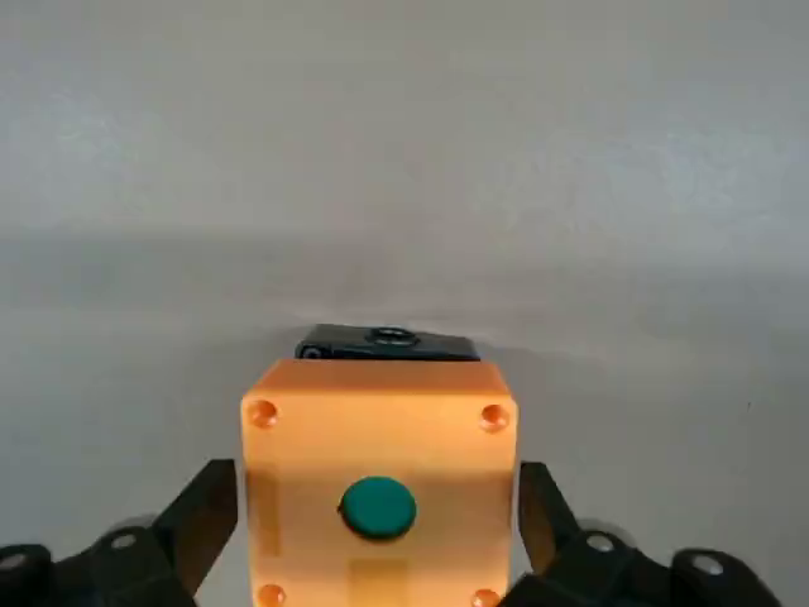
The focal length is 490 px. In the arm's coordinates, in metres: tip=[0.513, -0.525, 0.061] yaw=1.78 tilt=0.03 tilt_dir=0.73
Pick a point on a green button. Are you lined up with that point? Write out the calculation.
Green button: at (377, 506)
Where the gripper would land: (380, 469)
Gap right in the picture ≈ 0.000 m
Gap up in the picture ≈ -0.001 m
Picture right, in the arm's axes = (cos(yaw), sin(yaw)) = (cos(1.78), sin(1.78)) = (-0.208, 0.978)
Picture up, in the arm's axes = (-sin(yaw), cos(yaw)) = (-0.978, -0.208)
Move = gap right × picture right + gap up × picture up = 0.000 × (-0.208, 0.978) + (-0.001) × (-0.978, -0.208) = (0.001, 0.000) m
Goal = tip + move = (0.513, -0.525) + (0.001, 0.000) = (0.514, -0.525) m
Distance to move = √(0.001² + 0.000²) = 0.001 m
Lined up (within 0.02 m)? 0.001 < 0.02, so yes
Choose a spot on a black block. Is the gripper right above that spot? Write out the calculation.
Black block: at (389, 343)
Where the gripper would land: (380, 469)
Gap right in the picture ≈ 0.002 m
Gap up in the picture ≈ 0.032 m
Picture right, in the arm's axes = (cos(yaw), sin(yaw)) = (cos(1.78), sin(1.78)) = (-0.208, 0.978)
Picture up, in the arm's axes = (-sin(yaw), cos(yaw)) = (-0.978, -0.208)
Move = gap right × picture right + gap up × picture up = 0.002 × (-0.208, 0.978) + 0.032 × (-0.978, -0.208) = (-0.032, -0.005) m
Goal = tip + move = (0.513, -0.525) + (-0.032, -0.005) = (0.481, -0.530) m
Distance to move = √((-0.032)² + (-0.005)²) = 0.032 m
Lined up (within 0.02 m)? 0.032 ≥ 0.02, so no
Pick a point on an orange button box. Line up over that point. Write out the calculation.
Orange button box: at (379, 436)
Where the gripper would land: (380, 469)
Gap right in the picture ≈ 0.001 m
Gap up in the picture ≈ 0.019 m
Picture right, in the arm's axes = (cos(yaw), sin(yaw)) = (cos(1.78), sin(1.78)) = (-0.208, 0.978)
Picture up, in the arm's axes = (-sin(yaw), cos(yaw)) = (-0.978, -0.208)
Move = gap right × picture right + gap up × picture up = 0.001 × (-0.208, 0.978) + 0.019 × (-0.978, -0.208) = (-0.019, -0.003) m
Goal = tip + move = (0.513, -0.525) + (-0.019, -0.003) = (0.494, -0.528) m
Distance to move = √((-0.019)² + (-0.003)²) = 0.019 m
Lined up before moving (within 0.02 m)? 0.019 < 0.02, so yes
